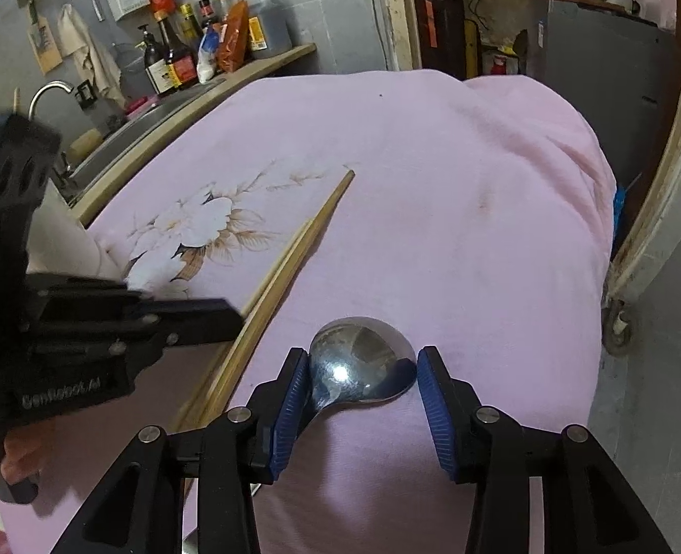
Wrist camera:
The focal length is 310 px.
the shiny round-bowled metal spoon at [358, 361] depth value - 12 centimeters
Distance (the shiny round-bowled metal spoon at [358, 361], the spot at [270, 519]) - 7 centimeters
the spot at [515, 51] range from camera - 111 centimeters
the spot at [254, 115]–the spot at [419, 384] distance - 35 centimeters
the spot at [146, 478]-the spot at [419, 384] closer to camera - The spot at [146, 478]
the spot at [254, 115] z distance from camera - 33 centimeters
